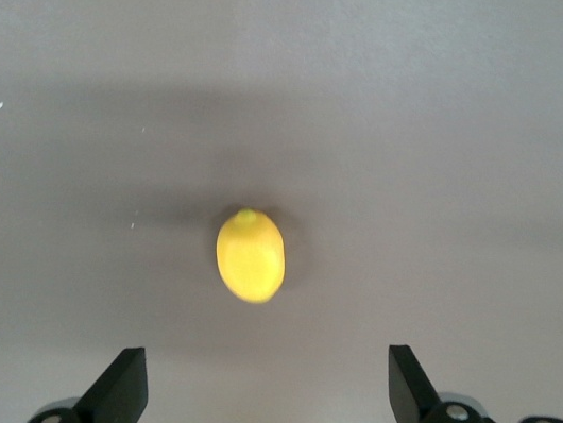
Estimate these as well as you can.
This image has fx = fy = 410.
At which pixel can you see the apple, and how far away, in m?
I'd need a view that shows the apple, and this one doesn't.
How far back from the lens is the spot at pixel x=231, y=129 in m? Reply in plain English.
The distance between the lens and the spot at pixel x=231, y=129 is 0.373 metres.
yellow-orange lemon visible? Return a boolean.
true
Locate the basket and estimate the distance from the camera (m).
I can't tell, because I don't see any basket.
